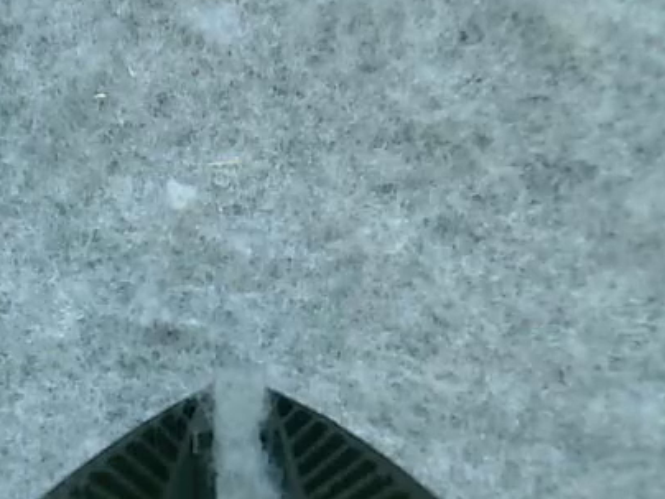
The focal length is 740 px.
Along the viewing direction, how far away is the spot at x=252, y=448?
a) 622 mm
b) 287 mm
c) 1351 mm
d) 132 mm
d
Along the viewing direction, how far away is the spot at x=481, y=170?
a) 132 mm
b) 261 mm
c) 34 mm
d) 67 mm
a
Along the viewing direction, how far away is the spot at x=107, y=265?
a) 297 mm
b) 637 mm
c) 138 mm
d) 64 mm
c
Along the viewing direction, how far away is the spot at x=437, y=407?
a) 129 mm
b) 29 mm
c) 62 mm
a
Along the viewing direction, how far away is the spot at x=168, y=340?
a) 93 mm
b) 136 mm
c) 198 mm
b
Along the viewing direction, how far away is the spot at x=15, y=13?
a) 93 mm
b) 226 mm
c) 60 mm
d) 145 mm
d
